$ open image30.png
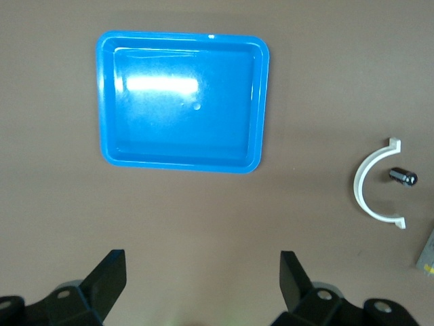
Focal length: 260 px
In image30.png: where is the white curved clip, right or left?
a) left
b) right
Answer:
b) right
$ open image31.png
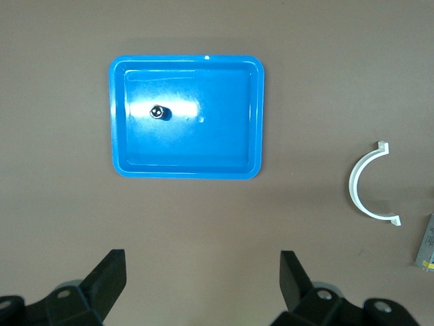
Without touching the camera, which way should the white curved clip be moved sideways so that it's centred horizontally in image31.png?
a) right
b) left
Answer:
b) left
